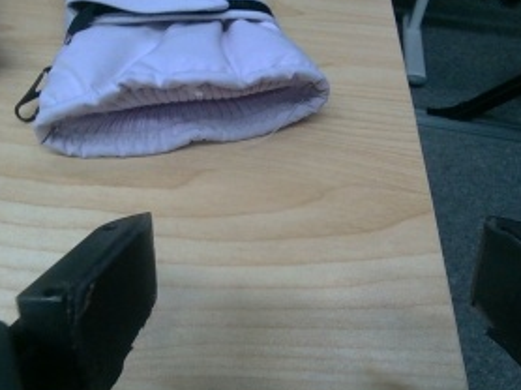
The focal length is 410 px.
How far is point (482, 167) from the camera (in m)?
1.13
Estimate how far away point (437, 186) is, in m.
1.07
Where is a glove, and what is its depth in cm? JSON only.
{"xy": [180, 70], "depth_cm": 15.5}
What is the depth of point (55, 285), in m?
0.06
